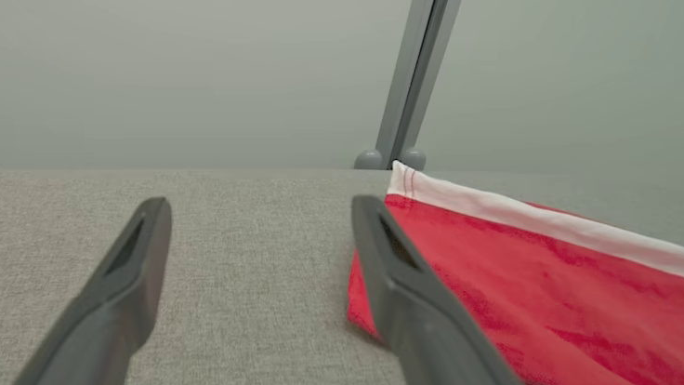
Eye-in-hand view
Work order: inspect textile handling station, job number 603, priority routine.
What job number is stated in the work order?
603
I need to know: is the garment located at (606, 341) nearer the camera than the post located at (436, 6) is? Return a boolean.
true
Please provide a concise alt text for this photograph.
A robotic gripper is positioned above a grey surface beside a piece of red and white fabric.
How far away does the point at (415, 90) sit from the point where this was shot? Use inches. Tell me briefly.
The camera depth at the point at (415, 90) is 26.4 inches.
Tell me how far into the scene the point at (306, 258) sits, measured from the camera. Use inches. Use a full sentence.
The camera's distance to the point at (306, 258) comes out to 10.1 inches.
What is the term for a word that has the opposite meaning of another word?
An antonym
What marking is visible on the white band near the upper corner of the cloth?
Thin red lines run across the white band near its corner.
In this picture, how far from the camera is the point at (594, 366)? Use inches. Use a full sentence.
The z-distance from the camera to the point at (594, 366) is 7.6 inches.
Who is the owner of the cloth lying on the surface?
The photo cannot show that.
